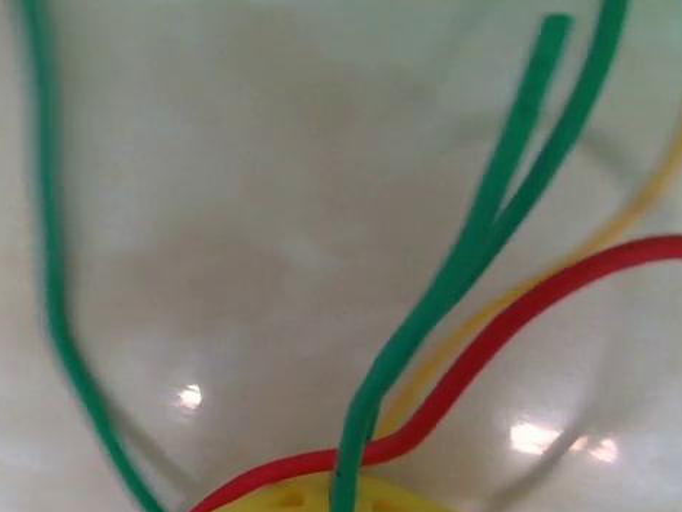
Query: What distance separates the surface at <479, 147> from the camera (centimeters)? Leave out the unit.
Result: 8.2
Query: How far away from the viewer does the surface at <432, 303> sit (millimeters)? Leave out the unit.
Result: 86
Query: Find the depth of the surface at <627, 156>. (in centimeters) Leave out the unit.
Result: 8.1
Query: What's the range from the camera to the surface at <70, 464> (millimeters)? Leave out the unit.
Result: 95
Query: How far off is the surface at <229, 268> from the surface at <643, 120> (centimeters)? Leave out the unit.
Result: 6.2
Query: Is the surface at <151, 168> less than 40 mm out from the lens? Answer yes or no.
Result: No.
